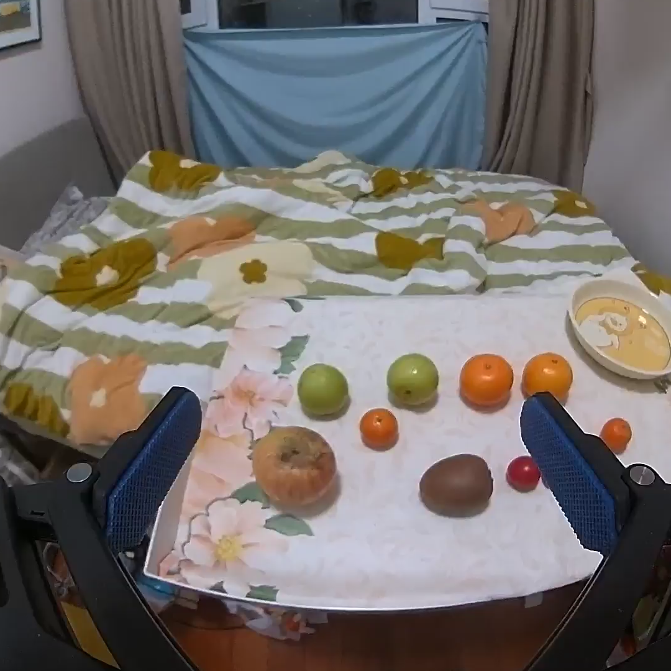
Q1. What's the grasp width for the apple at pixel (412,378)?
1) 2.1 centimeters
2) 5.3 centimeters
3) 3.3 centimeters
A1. 2

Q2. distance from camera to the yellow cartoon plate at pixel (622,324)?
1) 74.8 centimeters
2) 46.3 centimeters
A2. 2

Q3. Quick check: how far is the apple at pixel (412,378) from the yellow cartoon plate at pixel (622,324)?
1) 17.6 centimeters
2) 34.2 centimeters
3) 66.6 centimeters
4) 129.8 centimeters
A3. 2

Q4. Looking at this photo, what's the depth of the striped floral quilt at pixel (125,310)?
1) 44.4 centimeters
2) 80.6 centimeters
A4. 2

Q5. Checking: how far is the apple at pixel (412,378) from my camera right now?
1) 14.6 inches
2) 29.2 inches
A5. 1

